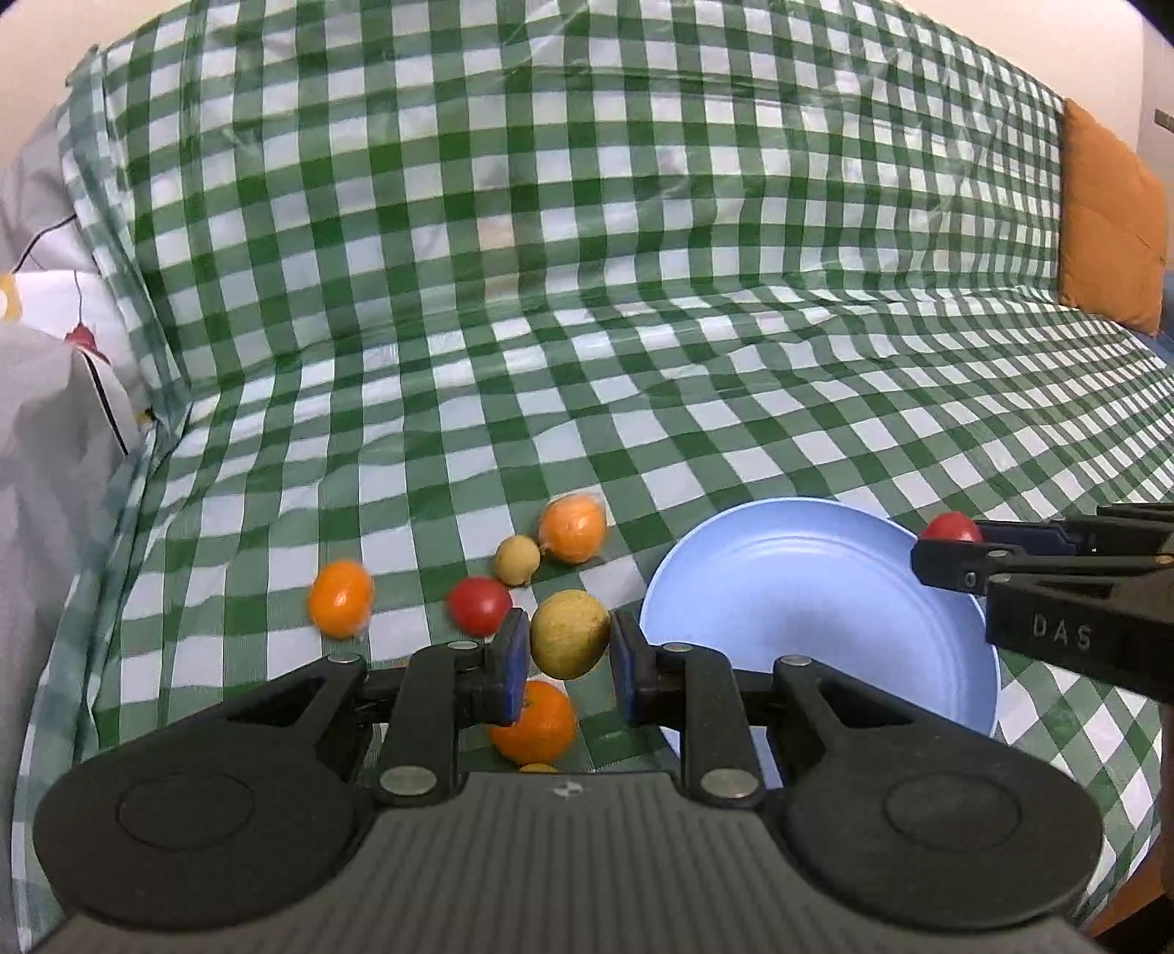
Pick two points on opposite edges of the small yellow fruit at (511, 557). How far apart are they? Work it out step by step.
Real size ≈ 2.5 cm
Opposite edges: (497, 549), (535, 572)
Size in pixels = sqrt((535 - 497)^2 + (572 - 549)^2) = 44 px
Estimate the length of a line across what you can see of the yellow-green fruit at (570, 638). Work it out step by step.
Real size ≈ 2.5 cm
Opposite edges: (569, 589), (572, 680)
Size in pixels = sqrt((572 - 569)^2 + (680 - 589)^2) = 91 px
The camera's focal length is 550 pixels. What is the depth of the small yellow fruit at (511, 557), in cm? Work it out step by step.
Distance from the camera = focal length * real size / size in pixels = 550 * 2.5 / 44 = 31.2 cm
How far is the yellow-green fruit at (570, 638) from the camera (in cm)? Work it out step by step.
Distance from the camera = focal length * real size / size in pixels = 550 * 2.5 / 91 = 15.1 cm
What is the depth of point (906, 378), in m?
0.452
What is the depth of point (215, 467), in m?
0.370
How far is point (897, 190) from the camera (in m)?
0.534
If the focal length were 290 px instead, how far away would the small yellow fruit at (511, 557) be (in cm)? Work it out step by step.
Distance from the camera = focal length * real size / size in pixels = 290 * 2.5 / 44 = 16.5 cm
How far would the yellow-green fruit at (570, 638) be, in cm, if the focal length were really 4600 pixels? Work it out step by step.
Distance from the camera = focal length * real size / size in pixels = 4600 * 2.5 / 91 = 126.4 cm
